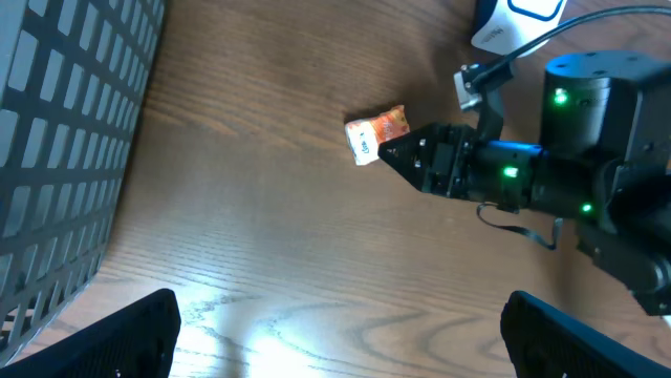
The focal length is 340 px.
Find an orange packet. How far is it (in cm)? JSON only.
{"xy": [375, 132], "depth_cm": 39.7}
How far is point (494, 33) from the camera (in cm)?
42.8
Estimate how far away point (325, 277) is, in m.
0.425
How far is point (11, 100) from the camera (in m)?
0.150
